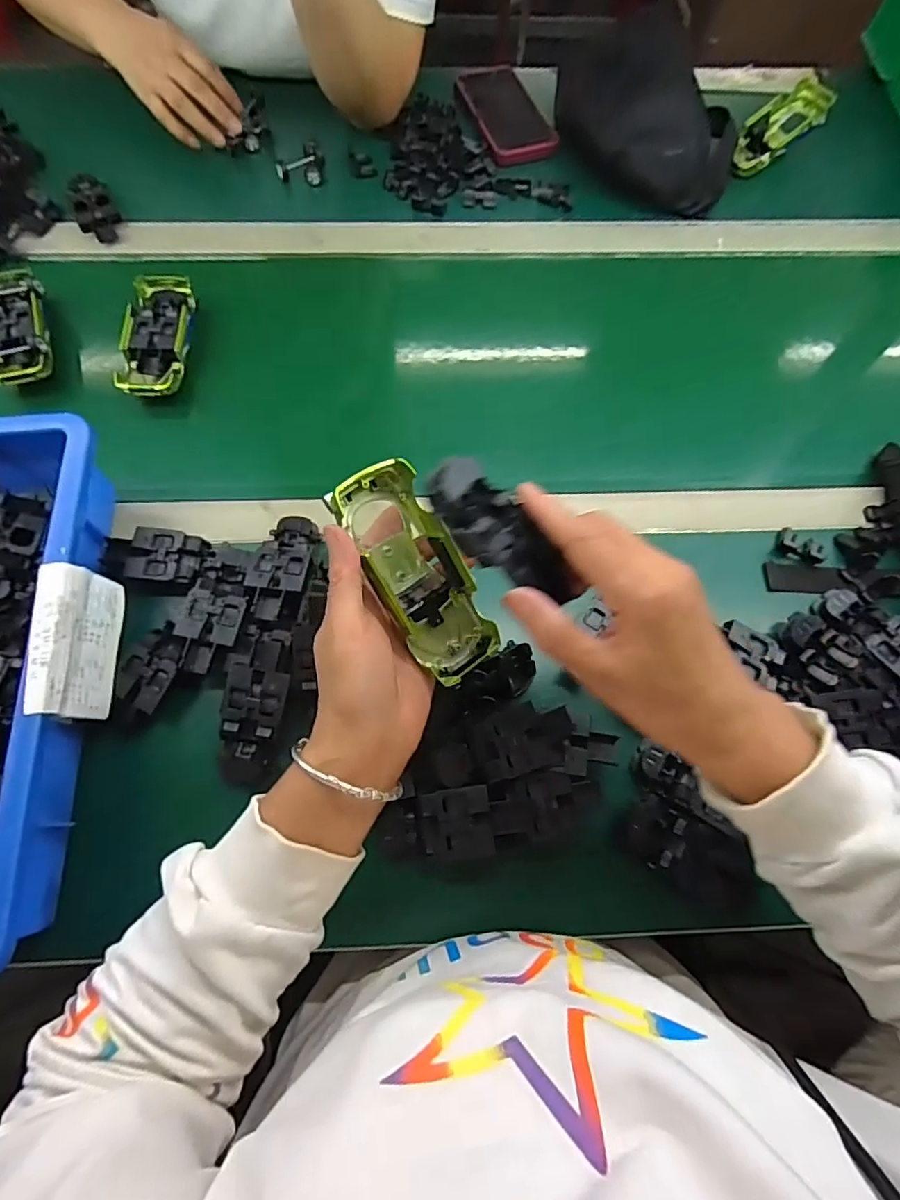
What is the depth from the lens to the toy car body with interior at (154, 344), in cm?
52.5
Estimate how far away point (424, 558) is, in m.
0.312
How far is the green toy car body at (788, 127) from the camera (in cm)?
64.8
